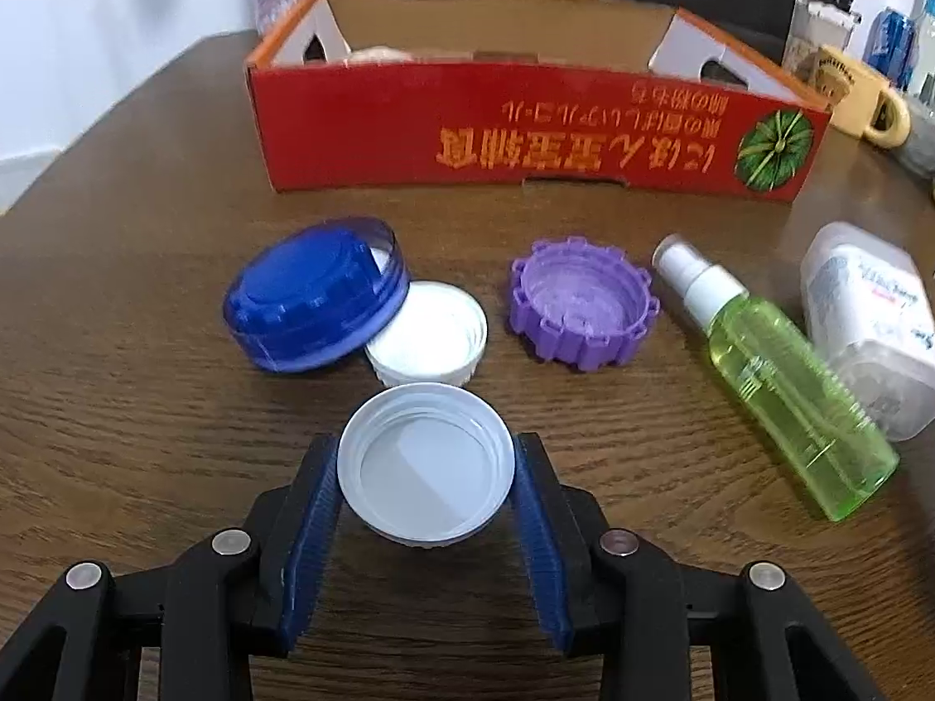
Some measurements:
Edge to edge, the purple ridged lid seen at (585, 303) spans 5.3 centimetres.
The camera is separated from the green spray bottle seen at (776, 377) by 14.1 centimetres.
The nearer to the camera, of the white lid seen at (426, 464) and the blue lid seen at (316, 295), is the white lid.
Weighing the purple ridged lid seen at (585, 303) against the wooden table seen at (97, 204) for camera distance, the nearer is the purple ridged lid.
